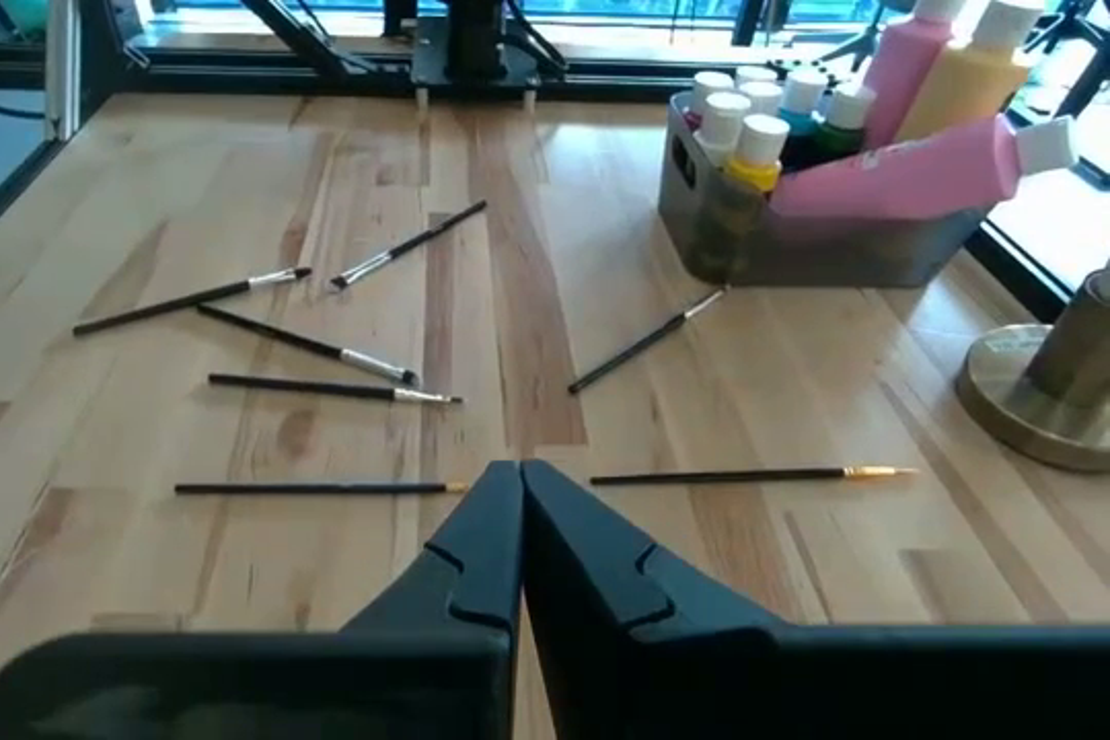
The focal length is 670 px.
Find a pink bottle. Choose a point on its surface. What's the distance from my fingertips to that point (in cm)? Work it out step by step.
Where the fingertips would meet: pixel (530, 483), depth ≈ 10.9 cm
Pink bottle: pixel (926, 177), depth ≈ 39.5 cm
Forward = object depth - fingertip depth = 39.5 - 10.9 = 28.6 cm
Right of the fingertips ≈ 26.5 cm
Down from the fingertips ≈ -13.3 cm
Straight-line distance = sqrt(forward^2 + right^2 + down^2) = sqrt(28.6^2 + 26.5^2 + (-13.3)^2) = 41.2 cm
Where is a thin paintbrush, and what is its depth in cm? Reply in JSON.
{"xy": [354, 358], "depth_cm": 38.4}
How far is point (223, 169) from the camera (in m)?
0.546
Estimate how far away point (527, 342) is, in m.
0.405
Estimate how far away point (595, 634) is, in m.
0.067
